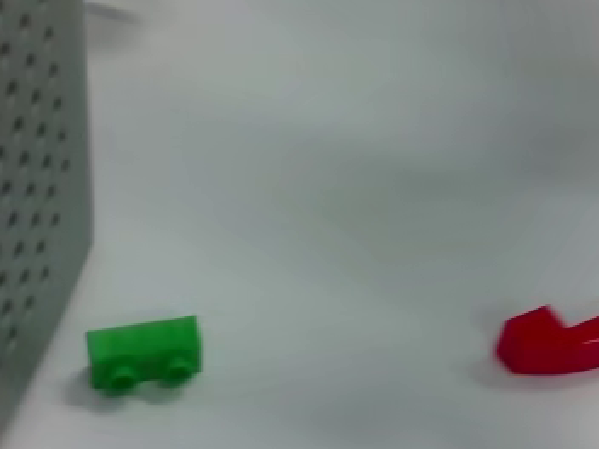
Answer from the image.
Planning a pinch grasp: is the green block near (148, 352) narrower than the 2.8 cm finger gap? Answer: yes
